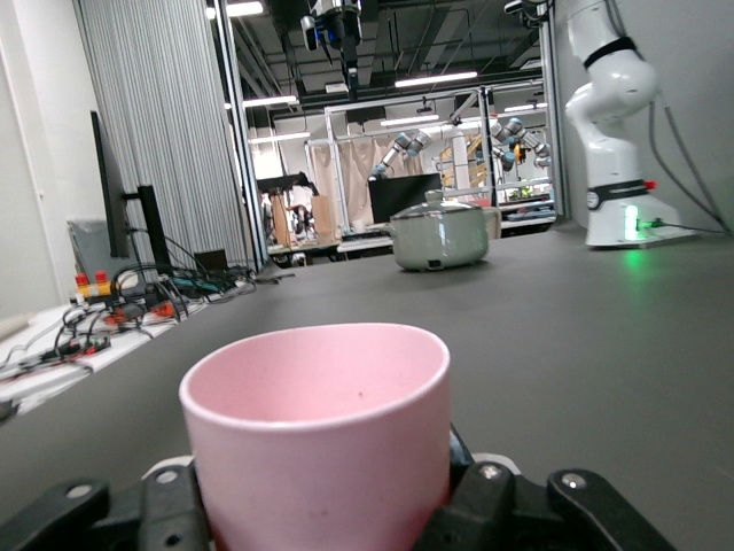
Of the two, the pot and the pink cup, the farther is the pot.
The pot measures twenty-four centimetres across.
